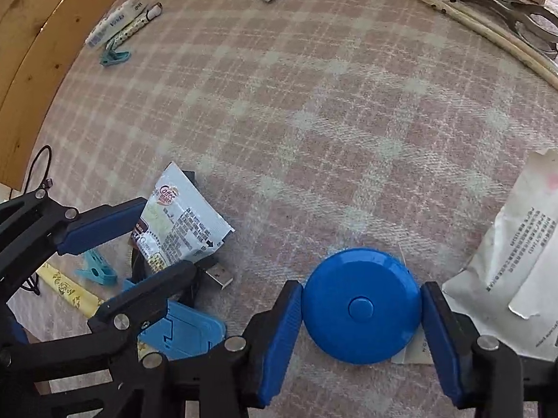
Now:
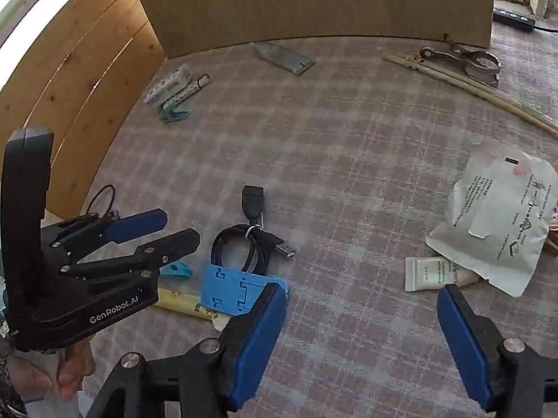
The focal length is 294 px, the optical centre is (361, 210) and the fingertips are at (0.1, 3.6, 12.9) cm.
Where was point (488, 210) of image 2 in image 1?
[542, 274]
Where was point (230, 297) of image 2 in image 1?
[155, 330]
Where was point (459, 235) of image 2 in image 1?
[493, 308]
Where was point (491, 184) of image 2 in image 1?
[554, 228]
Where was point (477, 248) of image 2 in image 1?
[513, 330]
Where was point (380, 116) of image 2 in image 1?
[381, 72]
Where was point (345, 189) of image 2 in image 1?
[312, 188]
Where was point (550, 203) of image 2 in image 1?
out of view
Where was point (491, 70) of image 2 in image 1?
[552, 35]
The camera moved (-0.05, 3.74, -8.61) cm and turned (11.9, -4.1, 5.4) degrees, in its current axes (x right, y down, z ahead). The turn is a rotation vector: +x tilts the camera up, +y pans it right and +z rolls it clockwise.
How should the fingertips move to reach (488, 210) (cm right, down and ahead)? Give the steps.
Same point in image 1: (542, 274)
Lens distortion: noticeable, but triangulation still works here
With the camera's turn undone = (542, 274) rotated by (-11.9, 4.1, -5.4) degrees = (595, 326)
Parallax in y = 326 - 210 = 116 px
Pixels from centre = 326 - 210 = 116 px
Depth = (focal length · move down - pixels from centre · move ahead) / parallax = (294 · 3.74 - 116 · (-8.61)) / 116 = (1099.56 - (-998.76)) / 116 = 2098.32 / 116 = 18.1 cm
Right of the camera ≈ 8.4 cm
Down from the camera ≈ 0.0 cm
From the fingertips = (right, down, depth) - fingertips = (8.4, 0.0, 18.1) - (0.1, 3.6, 12.9) = (8.3, -3.6, 5.2) cm
Is that point where the fingertips would close? no
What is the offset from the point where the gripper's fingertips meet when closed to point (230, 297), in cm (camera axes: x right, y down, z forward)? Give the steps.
Same point in image 1: (155, 330)
Lens distortion: too large to triangulate
Depth by eye ≈ 20.3 cm
Right of the camera ≈ -10.1 cm
Down from the camera ≈ 6.7 cm
From the fingertips = (right, down, depth) - fingertips = (-10.1, 6.7, 20.3) - (0.1, 3.6, 12.9) = (-10.2, 3.1, 7.4) cm
Is that point where the fingertips would close? no
